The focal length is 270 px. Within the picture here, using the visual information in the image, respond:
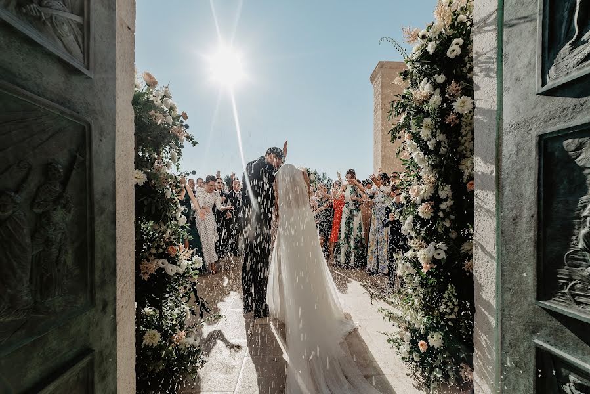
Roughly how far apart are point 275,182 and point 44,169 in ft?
8.72

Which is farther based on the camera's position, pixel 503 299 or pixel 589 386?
pixel 503 299

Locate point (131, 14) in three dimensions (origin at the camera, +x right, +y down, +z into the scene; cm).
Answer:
(-112, -125, 184)

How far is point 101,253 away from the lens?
1.45 metres

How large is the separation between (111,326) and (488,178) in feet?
8.80

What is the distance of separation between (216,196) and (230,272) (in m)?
2.20

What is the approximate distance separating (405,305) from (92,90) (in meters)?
3.29

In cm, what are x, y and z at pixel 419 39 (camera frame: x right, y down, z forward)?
(129, -163, 279)

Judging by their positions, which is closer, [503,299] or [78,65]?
[78,65]

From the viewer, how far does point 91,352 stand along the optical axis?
1374 mm

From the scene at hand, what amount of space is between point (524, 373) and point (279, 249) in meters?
2.66

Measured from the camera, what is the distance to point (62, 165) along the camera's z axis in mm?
1175

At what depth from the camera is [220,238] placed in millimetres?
8297

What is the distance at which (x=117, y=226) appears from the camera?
1626mm

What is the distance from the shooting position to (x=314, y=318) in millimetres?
3115

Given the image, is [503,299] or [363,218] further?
[363,218]

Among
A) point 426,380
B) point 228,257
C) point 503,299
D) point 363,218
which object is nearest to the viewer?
point 503,299

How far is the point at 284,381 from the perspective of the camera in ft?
8.70

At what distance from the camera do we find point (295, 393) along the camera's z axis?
2.41 metres

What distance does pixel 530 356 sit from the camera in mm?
1491

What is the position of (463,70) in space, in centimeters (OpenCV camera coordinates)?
(163, -122, 260)

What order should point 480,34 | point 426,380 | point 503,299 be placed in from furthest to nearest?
point 426,380
point 480,34
point 503,299

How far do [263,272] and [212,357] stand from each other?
137cm
